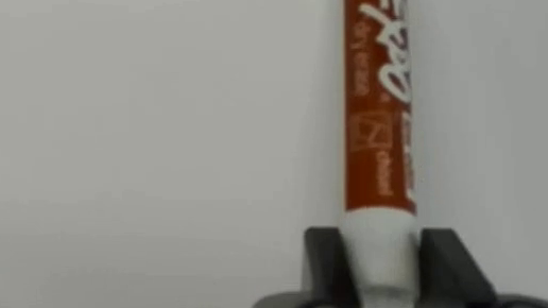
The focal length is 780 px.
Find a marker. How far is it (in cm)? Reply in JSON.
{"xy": [379, 229], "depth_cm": 16.9}
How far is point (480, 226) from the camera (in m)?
0.236
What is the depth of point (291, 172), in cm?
23.6
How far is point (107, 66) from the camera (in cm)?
23.3
